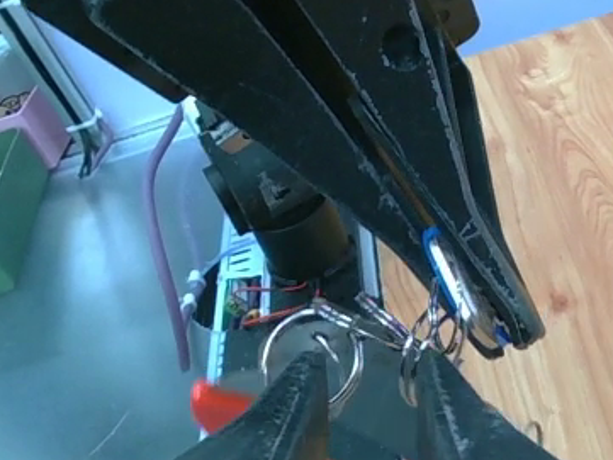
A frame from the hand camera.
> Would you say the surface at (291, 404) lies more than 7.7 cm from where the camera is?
yes
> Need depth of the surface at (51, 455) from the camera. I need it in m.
0.517 m
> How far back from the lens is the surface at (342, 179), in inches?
6.0 in
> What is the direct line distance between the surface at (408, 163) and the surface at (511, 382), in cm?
31.4 cm
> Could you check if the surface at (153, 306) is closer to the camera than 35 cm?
no
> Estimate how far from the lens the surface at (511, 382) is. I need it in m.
0.428 m
